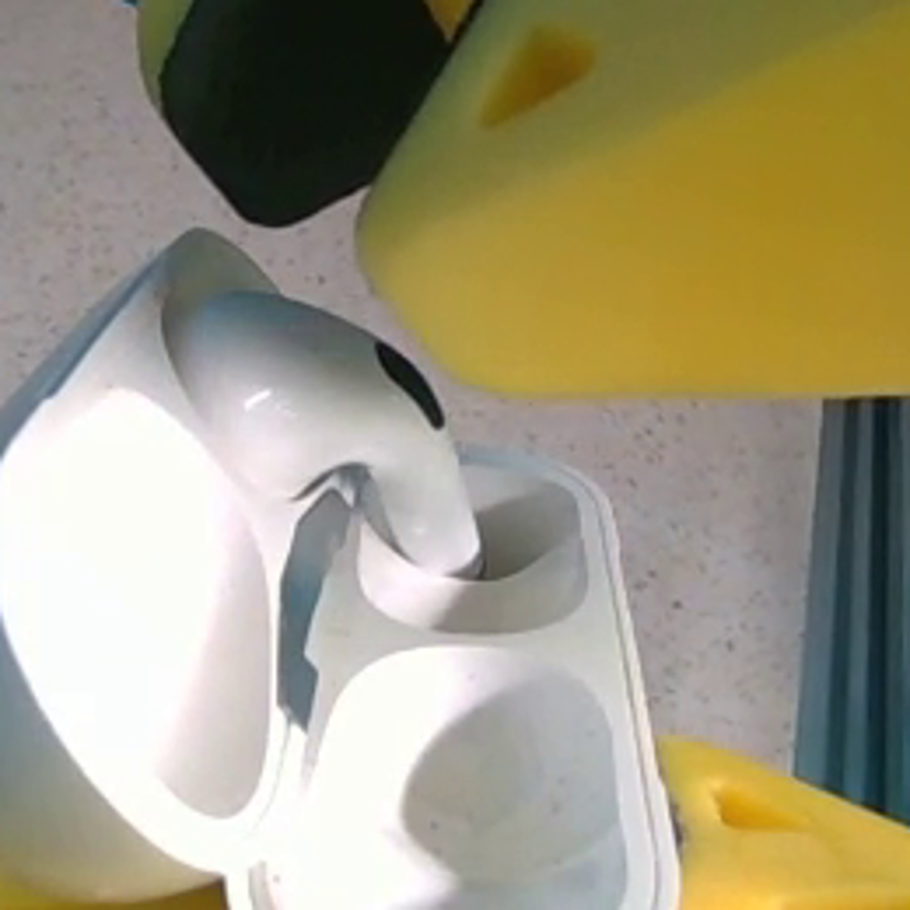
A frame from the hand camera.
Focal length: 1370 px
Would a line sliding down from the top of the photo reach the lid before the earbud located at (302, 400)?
No.

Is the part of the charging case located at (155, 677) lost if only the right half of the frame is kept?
Yes.

